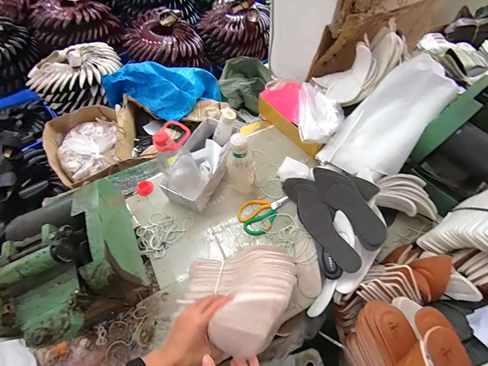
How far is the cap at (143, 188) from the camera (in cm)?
77.7
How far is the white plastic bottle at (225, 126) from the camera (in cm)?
74.0
